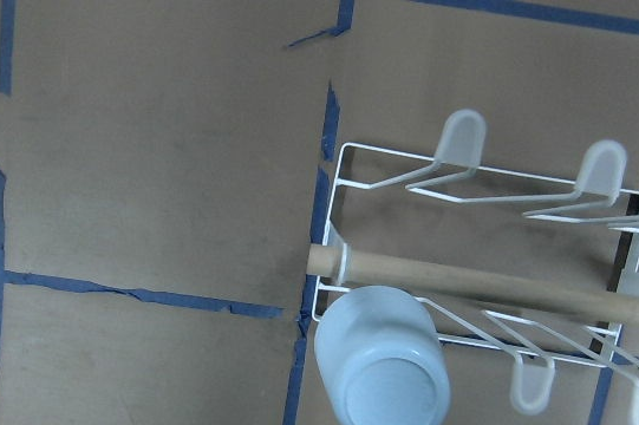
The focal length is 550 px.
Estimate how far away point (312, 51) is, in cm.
38.5
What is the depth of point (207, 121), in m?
0.395
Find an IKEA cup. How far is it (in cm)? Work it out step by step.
Location: (378, 351)
Edge pixels: (325, 385), (440, 349)
Apparent size = sqrt((440 - 325)^2 + (385 - 349)^2) = 121 px
True size ≈ 6.0 cm
Depth = focal length * true size / apparent size = 550 * 6.0 / 121 = 27.3 cm
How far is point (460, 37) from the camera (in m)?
0.381
